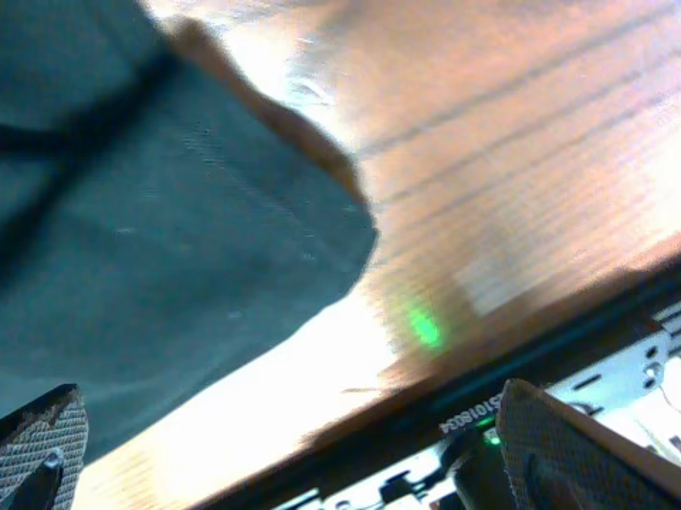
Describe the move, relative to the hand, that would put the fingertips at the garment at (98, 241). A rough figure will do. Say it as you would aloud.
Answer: Left six centimetres; up two centimetres; forward six centimetres.
